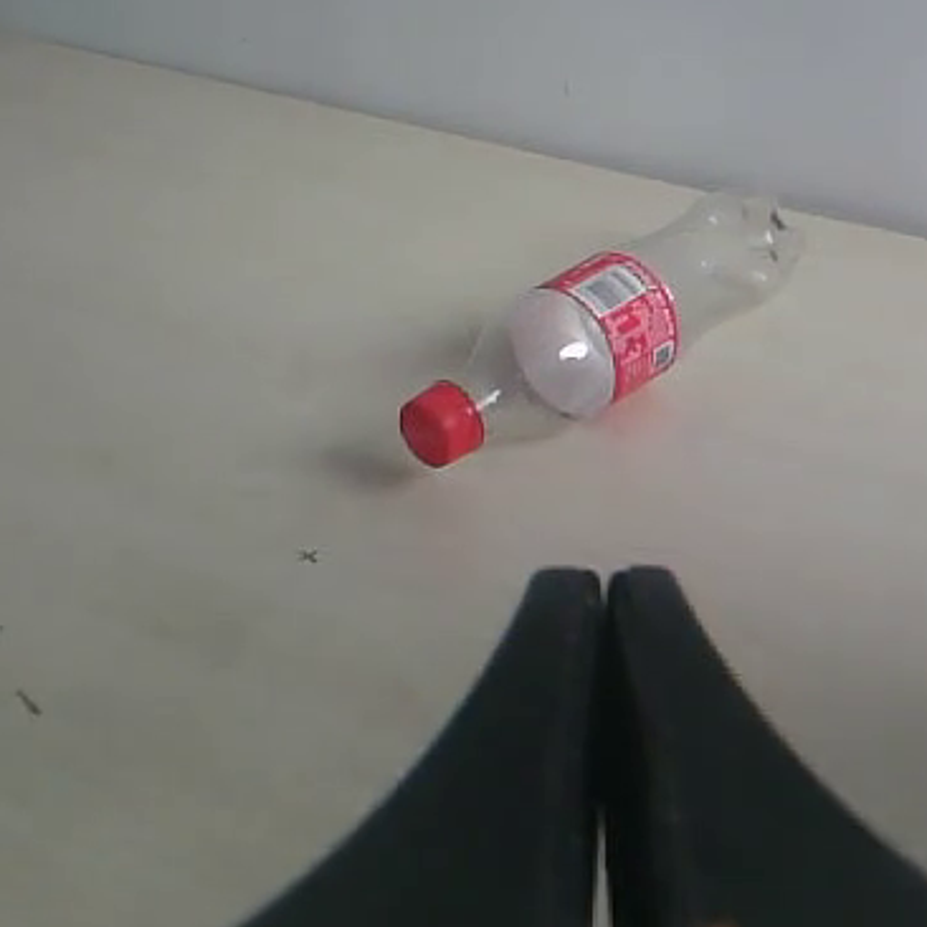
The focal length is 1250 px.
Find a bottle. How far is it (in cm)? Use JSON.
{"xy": [591, 335], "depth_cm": 53.0}
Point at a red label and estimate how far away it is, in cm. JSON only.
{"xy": [619, 292], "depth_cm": 54.4}
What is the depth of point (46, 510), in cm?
49.8
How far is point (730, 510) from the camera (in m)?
0.512
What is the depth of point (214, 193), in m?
0.744
